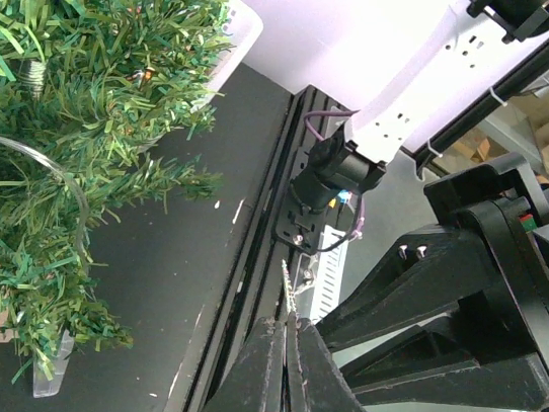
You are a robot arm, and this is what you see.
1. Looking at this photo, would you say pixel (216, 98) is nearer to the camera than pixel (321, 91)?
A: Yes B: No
A
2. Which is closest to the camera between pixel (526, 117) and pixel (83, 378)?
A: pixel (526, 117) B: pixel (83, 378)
B
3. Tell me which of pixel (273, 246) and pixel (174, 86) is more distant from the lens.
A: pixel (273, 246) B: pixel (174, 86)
A
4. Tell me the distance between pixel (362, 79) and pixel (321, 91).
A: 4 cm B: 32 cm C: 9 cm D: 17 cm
C
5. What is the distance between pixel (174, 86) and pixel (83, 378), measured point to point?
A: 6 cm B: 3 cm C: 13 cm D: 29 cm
D
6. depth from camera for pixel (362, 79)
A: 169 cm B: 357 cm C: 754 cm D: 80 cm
D
